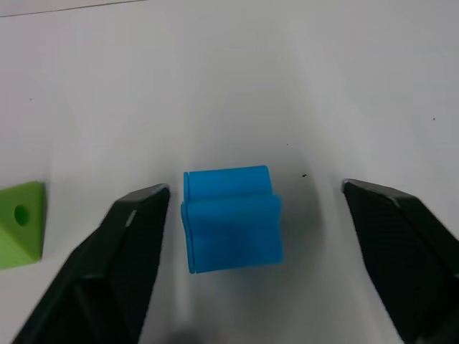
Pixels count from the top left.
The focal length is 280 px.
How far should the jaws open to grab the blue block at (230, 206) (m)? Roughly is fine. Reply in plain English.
0.03 metres

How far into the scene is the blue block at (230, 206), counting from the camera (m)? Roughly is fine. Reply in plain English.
I'd estimate 0.09 metres.

